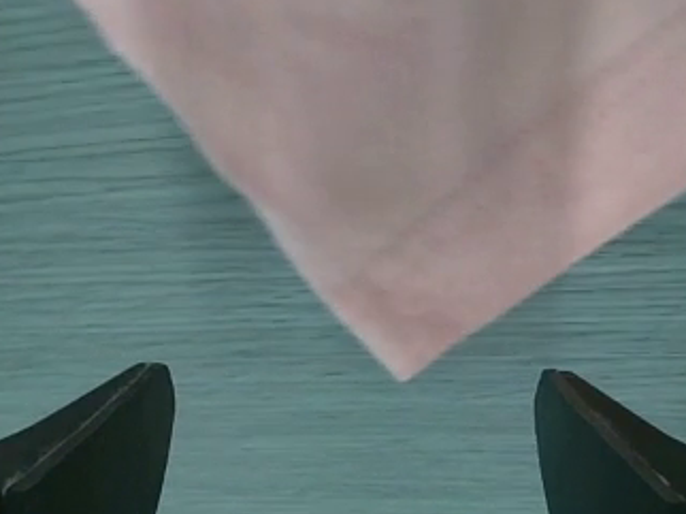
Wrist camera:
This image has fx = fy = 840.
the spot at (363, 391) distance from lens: 19.9cm
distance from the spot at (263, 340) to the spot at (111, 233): 4.2cm
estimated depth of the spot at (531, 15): 15.1cm
